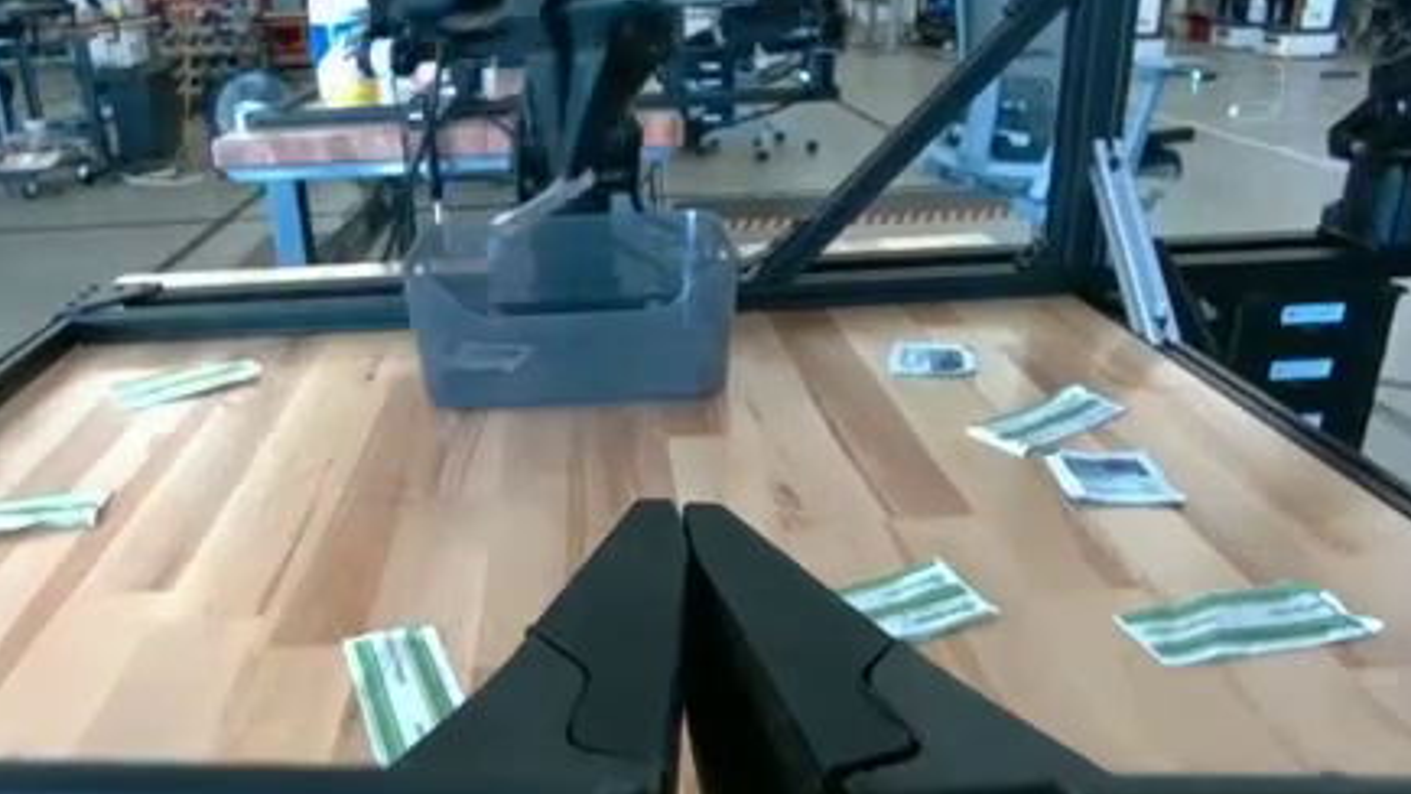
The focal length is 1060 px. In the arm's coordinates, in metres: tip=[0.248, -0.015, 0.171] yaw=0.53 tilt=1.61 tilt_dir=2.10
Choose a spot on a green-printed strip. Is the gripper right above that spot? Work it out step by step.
Green-printed strip: pixel (1289, 590)
Going straight down, the gripper lands: below the image
Offset right in the image ≈ 0.259 m
Offset up in the image ≈ 0.274 m
Image right, in the arm's axes = (cos(yaw), sin(yaw)) = (cos(0.53), sin(0.53)) = (0.863, 0.506)
Image up, in the arm's axes = (-sin(yaw), cos(yaw)) = (-0.506, 0.863)
Move = offset right × image right + offset up × image up = 0.259 × (0.863, 0.506) + 0.274 × (-0.506, 0.863) = (0.085, 0.368) m
New position = tip + move = (0.248, -0.015) + (0.085, 0.368) = (0.333, 0.353) m
Length of the move = √(0.085² + 0.368²) = 0.378 m
Lined up (within 0.02 m)? 0.378 ≥ 0.02, so no
